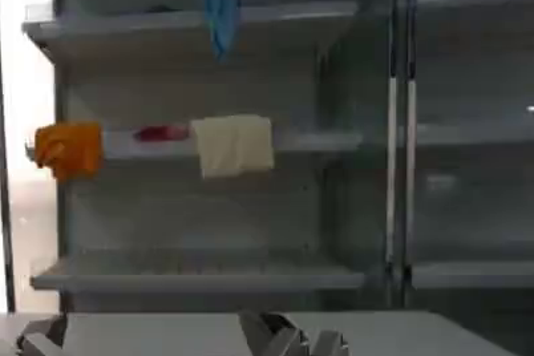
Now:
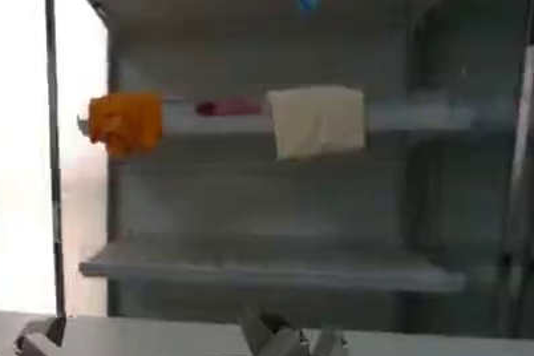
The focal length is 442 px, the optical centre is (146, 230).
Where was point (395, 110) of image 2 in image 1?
[298, 135]
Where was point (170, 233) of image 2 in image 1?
[117, 249]
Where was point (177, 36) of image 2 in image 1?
[117, 71]
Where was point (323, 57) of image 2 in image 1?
[245, 89]
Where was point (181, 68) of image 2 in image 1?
[121, 99]
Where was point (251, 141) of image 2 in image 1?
[182, 163]
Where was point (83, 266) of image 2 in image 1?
[34, 280]
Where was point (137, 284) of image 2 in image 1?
[87, 294]
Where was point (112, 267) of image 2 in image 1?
[63, 280]
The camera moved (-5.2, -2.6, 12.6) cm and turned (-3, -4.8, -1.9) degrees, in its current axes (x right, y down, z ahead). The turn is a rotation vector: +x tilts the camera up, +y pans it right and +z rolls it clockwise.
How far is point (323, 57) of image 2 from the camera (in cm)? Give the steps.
Same point in image 1: (245, 89)
Lens distortion: small
With the camera's turn undone = (245, 89) rotated by (3, 4.8, 1.9) degrees = (292, 64)
Parallax in x = 292 - 323 = -31 px
Pixels from centre = 292 - 146 = 146 px
Depth = (focal length * move right - pixels from centre * move ahead) / parallax = (442 * (-5.2) - 146 * 12.6) / (-31) = (-2298.4 - 1839.6) / (-31) = -4138 / (-31) = 133.5 cm
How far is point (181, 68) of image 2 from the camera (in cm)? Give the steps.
Same point in image 1: (121, 99)
Lens distortion: small
With the camera's turn undone = (121, 99) rotated by (3, 4.8, 1.9) degrees = (163, 73)
Parallax in x = 163 - 181 = -18 px
Pixels from centre = 163 - 146 = 17 px
Depth = (focal length * move right - pixels from centre * move ahead) / parallax = (442 * (-5.2) - 17 * 12.6) / (-18) = (-2298.4 - 214.2) / (-18) = -2512.6 / (-18) = 139.6 cm
